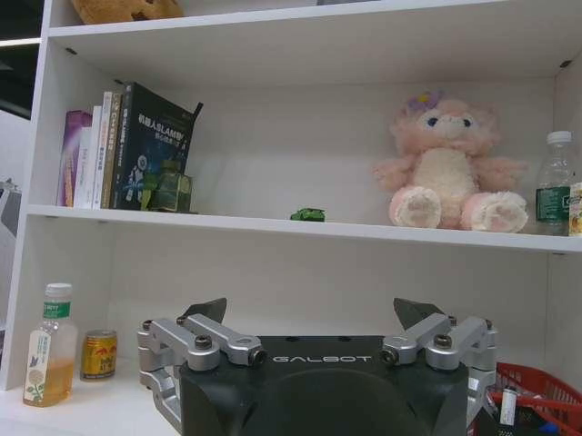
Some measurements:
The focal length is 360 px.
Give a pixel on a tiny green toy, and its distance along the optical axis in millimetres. <308, 215>, 567 mm
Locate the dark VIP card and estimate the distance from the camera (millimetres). The camera can't see the dark VIP card from here.
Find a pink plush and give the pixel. <450, 163>
